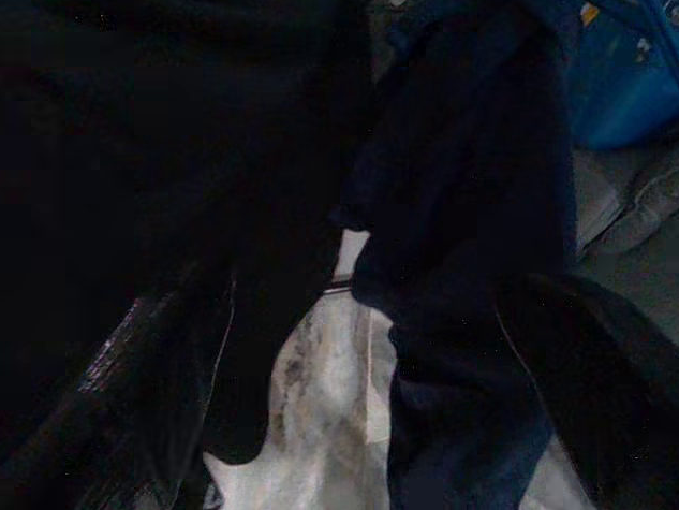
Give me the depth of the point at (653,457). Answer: 6.0 cm.
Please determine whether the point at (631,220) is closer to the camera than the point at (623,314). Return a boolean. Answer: False
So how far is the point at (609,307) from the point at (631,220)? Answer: 71.5 cm.
